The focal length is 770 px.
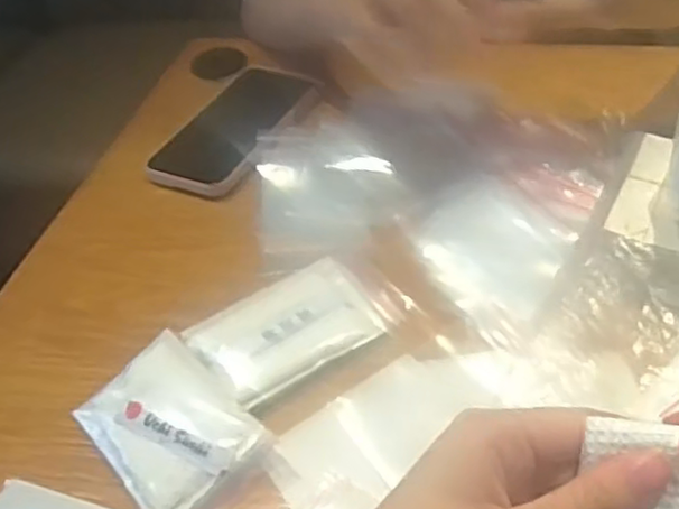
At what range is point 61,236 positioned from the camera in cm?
53.6

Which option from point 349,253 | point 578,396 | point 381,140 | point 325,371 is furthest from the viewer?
point 381,140

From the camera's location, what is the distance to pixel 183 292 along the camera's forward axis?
0.505 m

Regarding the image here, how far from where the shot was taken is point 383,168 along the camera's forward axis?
53.1 cm

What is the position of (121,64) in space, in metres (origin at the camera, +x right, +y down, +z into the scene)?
(-0.430, -0.377, 1.550)

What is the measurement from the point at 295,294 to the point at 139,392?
0.100 meters

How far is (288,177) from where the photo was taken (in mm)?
539

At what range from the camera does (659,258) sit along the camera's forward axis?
1.321 feet

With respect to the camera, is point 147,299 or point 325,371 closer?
point 325,371

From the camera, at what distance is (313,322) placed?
44.7cm

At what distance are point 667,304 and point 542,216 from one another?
0.106 m

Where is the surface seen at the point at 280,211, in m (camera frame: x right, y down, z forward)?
(-0.039, -0.029, 0.515)

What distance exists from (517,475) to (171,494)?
0.648ft

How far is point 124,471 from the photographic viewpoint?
1.330ft

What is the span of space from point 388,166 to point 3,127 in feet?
3.609

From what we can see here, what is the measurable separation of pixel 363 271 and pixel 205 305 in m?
0.104

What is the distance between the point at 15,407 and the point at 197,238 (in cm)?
15.3

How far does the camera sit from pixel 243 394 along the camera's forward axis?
0.418 meters

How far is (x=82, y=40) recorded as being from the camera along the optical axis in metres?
1.506

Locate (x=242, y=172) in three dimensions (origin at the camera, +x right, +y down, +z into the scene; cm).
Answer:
(-7.0, -6.0, 56.2)

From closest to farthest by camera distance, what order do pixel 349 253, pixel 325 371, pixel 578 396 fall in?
pixel 578 396 < pixel 325 371 < pixel 349 253

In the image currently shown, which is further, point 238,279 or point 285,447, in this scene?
point 238,279

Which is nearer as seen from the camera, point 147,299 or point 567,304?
point 567,304
